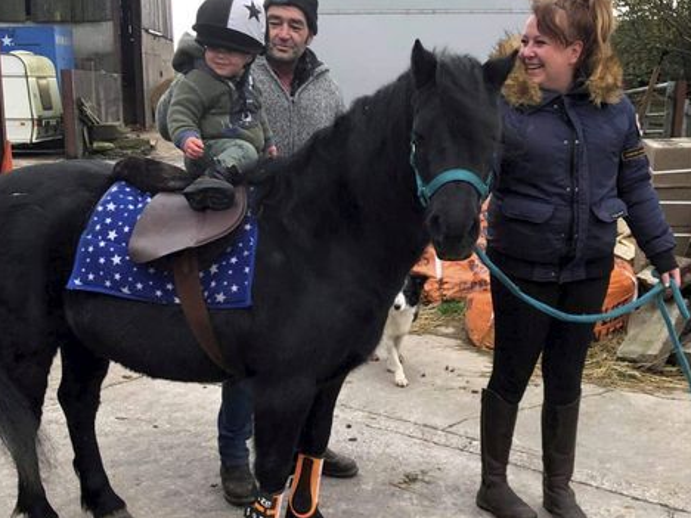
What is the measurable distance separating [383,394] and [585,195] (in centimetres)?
196

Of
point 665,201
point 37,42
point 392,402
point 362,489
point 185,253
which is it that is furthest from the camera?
point 37,42

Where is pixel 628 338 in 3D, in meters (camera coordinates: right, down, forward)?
(1.68, 0.47, 4.56)

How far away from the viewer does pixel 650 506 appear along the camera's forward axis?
2972 mm

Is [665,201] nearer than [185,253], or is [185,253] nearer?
[185,253]

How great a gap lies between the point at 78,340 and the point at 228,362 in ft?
2.10

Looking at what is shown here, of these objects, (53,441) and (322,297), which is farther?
(53,441)

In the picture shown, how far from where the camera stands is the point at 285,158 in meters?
2.51

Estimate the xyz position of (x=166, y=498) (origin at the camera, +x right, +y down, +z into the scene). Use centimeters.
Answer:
(-72, 96, 313)

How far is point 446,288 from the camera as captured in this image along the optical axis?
5.92 meters

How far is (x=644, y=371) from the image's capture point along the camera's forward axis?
14.4 feet

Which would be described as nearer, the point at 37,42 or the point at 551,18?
the point at 551,18

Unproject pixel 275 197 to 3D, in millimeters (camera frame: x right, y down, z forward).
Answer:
(-225, -199, 2484)

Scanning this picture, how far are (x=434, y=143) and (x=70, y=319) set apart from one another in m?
1.39

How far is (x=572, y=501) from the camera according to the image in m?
2.92

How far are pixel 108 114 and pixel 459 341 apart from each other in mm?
18394

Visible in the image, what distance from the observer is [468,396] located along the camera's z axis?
418 cm

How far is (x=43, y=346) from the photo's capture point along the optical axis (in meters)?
2.68

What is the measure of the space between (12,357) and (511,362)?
177 centimetres

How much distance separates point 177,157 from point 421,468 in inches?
539

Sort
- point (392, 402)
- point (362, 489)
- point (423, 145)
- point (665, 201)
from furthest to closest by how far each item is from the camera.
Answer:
1. point (665, 201)
2. point (392, 402)
3. point (362, 489)
4. point (423, 145)

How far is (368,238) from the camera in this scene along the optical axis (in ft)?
7.72

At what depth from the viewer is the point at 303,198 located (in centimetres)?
242
